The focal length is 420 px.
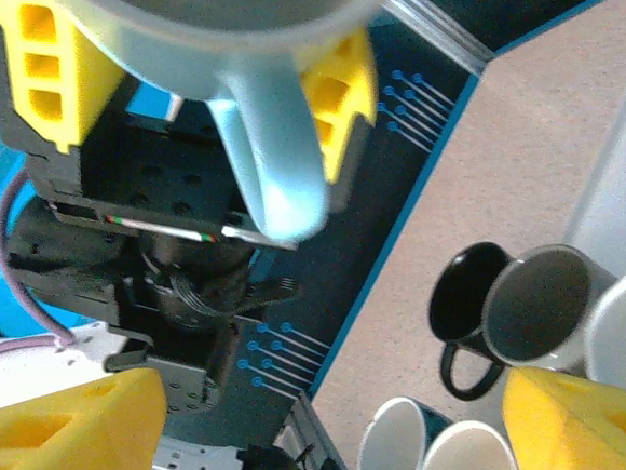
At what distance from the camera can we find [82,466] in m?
0.066

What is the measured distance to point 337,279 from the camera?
2.572ft

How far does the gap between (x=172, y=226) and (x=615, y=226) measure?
37.1cm

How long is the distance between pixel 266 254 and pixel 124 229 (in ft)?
1.902

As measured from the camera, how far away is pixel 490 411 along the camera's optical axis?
381 mm

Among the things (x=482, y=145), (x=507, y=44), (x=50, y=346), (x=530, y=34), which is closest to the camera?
(x=50, y=346)

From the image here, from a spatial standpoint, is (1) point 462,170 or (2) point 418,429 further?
(1) point 462,170

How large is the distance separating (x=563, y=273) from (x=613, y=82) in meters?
0.309

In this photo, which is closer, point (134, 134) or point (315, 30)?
point (315, 30)

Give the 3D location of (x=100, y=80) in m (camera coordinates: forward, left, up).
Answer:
(0.148, 0.074, 0.054)

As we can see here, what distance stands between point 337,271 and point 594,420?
28.34 inches

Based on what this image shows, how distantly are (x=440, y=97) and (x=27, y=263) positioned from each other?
0.774m

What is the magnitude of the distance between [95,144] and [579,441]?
165 mm

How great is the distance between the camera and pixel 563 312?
0.283 m

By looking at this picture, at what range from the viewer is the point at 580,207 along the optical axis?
0.396 m

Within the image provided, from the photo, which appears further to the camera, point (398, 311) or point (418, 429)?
point (398, 311)

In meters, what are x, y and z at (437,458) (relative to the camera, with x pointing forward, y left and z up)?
(0.277, -0.083, -0.149)

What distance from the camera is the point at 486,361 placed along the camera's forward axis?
416 millimetres

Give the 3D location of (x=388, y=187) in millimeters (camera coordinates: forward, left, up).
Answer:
(802, -143, 91)

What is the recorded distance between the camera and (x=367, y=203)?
79.2cm

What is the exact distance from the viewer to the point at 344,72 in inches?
5.00

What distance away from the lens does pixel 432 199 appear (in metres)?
0.702

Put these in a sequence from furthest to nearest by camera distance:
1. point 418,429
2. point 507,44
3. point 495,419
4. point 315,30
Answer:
point 507,44 → point 495,419 → point 418,429 → point 315,30
